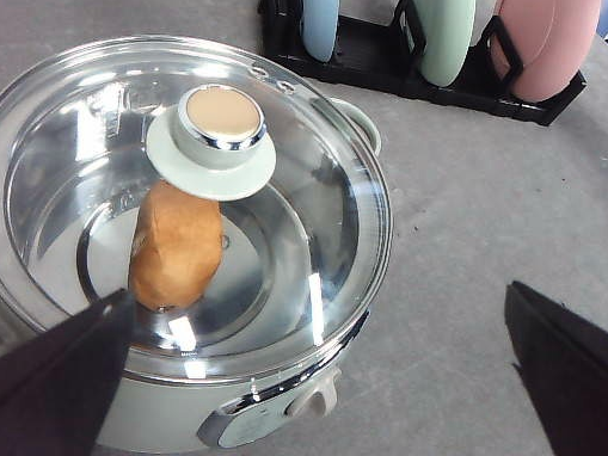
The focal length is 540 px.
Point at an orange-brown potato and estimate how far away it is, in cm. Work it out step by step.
Pixel: (176, 256)
Opposite edges: (134, 240), (220, 258)
Span in pixels = sqrt((220 - 134)^2 + (258 - 240)^2) = 88 px
Physical span: about 5.5 cm
Distance = focal length * physical span / span in pixels = 540 * 5.5 / 88 = 33.8 cm
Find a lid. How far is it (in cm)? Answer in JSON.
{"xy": [62, 164], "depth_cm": 35.9}
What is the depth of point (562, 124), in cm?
76.9
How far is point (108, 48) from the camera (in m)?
0.357
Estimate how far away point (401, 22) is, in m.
0.714
